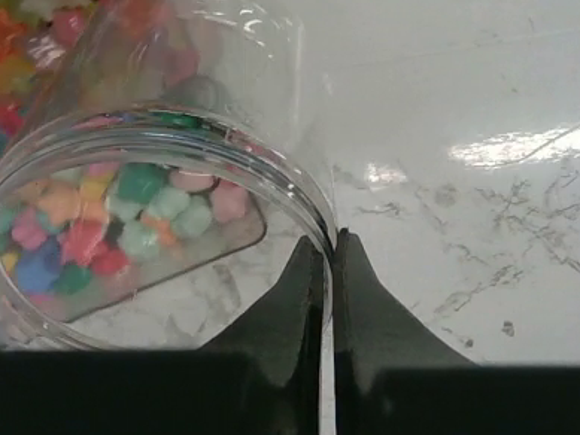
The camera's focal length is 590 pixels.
Q1. the depth at the surface at (409, 122)? Roughly is fine.
A1. Around 31 centimetres.

Q2. Determine the distance from the surface at (427, 142) to the surface at (568, 26). Roughly is fine.
A2. About 9 centimetres apart.

Q3. The surface at (448, 280) is how far from the surface at (409, 122)? Roughly is fine.
A3. Approximately 10 centimetres.

Q4. Estimate the camera's range to the surface at (448, 280). Roughly is fine.
A4. 34 centimetres from the camera.

Q5. Find the depth of the surface at (568, 26). Roughly is fine.
A5. 29 centimetres.

Q6. Can you tell how far the surface at (549, 128) is from the camera? Roughly is fine.
A6. It's roughly 30 centimetres from the lens.

